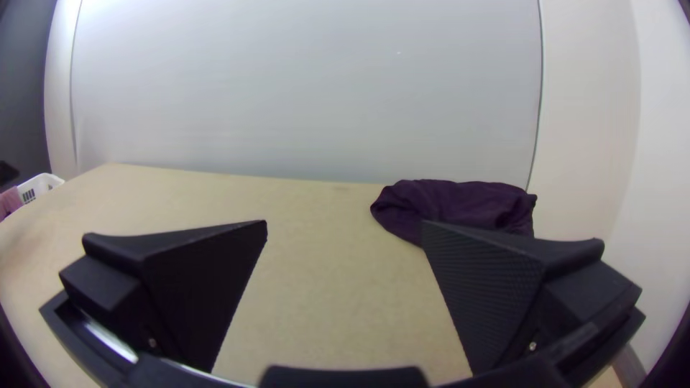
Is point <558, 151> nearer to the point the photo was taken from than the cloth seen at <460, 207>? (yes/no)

No.

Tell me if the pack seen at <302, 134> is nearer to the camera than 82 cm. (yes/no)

I can't tell, because I don't see any pack.

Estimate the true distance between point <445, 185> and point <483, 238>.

38.5 cm.

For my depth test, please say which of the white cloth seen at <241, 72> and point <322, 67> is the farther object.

I can't see the white cloth here.

